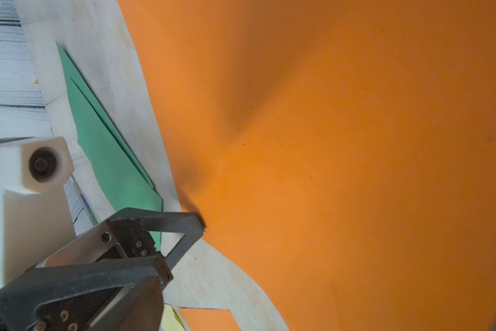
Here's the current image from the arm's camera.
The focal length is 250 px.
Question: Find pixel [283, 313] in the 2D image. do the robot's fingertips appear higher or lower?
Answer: Higher

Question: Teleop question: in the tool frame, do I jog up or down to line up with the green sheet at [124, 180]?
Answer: Down

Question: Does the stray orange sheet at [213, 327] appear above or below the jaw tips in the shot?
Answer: Below

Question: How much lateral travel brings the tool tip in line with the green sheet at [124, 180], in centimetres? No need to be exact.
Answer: Left: 17 cm

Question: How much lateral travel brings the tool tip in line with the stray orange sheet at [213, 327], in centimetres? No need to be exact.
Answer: Left: 6 cm

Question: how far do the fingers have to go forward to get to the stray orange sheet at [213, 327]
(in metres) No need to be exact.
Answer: 0.09 m

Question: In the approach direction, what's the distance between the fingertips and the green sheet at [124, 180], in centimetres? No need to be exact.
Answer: 17 cm

